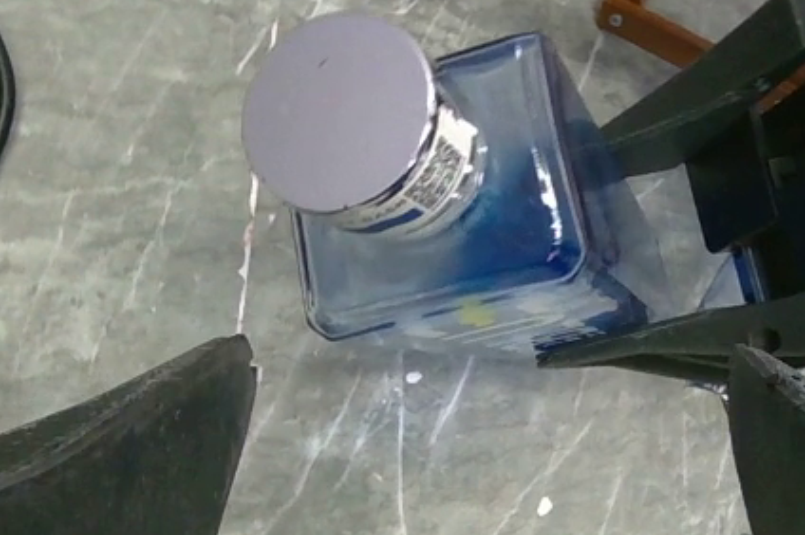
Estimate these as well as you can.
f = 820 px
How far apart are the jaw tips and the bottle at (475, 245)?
It measures 0.9 inches.
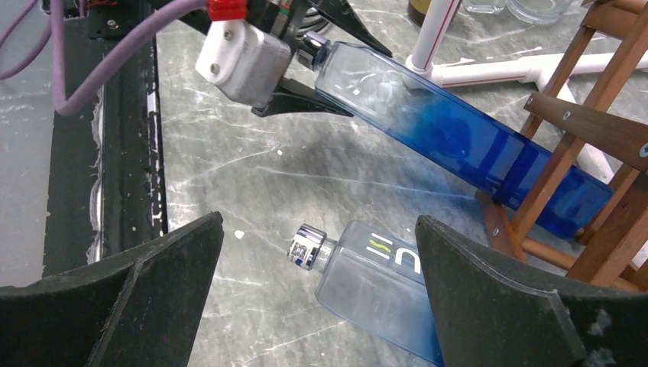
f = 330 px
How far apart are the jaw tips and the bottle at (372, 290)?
It measures 4.6 inches.
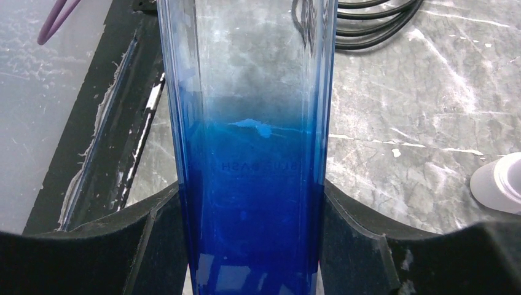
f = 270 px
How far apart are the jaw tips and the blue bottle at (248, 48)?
It measures 3.0 inches.
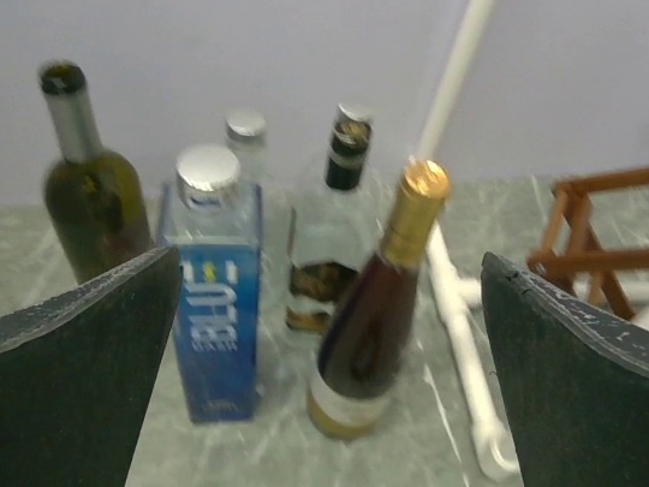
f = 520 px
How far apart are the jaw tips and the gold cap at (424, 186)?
It measures 5.6 inches.
